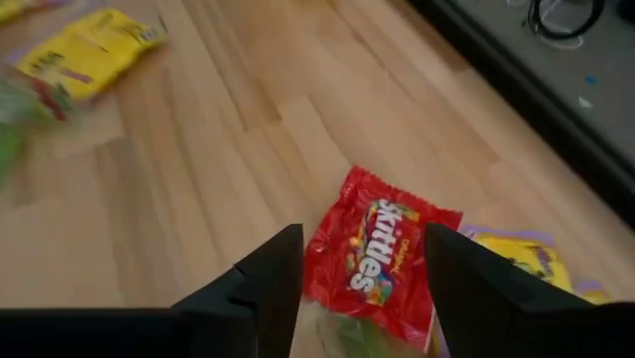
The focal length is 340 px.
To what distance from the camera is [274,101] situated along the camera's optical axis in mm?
236

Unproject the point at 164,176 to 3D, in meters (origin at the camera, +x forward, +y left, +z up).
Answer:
(0.203, 0.091, 0.002)

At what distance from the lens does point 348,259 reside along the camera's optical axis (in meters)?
0.171

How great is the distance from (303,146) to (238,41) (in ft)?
0.366

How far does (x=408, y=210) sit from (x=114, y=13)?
270 mm

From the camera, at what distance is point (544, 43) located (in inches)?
62.28

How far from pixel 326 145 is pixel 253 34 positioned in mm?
120

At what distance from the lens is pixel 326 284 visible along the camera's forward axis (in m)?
0.169

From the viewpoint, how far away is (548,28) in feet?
5.253

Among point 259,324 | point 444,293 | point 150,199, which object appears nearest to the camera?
point 259,324

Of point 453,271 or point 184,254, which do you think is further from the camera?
point 184,254

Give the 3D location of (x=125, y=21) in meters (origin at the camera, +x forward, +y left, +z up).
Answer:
(0.262, 0.148, 0.121)

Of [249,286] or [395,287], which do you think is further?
[395,287]

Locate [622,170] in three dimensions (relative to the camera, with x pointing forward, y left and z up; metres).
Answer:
(0.200, -0.185, 0.005)

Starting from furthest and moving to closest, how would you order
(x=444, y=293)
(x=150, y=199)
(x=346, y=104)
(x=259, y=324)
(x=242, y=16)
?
(x=242, y=16), (x=346, y=104), (x=150, y=199), (x=444, y=293), (x=259, y=324)

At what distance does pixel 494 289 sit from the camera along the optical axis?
0.064 m

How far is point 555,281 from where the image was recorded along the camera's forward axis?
17.2 centimetres

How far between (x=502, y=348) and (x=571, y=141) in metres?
0.209

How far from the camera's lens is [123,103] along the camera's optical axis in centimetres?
22.9

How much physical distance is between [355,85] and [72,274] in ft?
0.675

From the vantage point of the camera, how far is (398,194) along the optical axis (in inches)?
7.76

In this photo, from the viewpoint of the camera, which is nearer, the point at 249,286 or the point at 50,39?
the point at 249,286

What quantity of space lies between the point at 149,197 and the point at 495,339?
7.37 inches
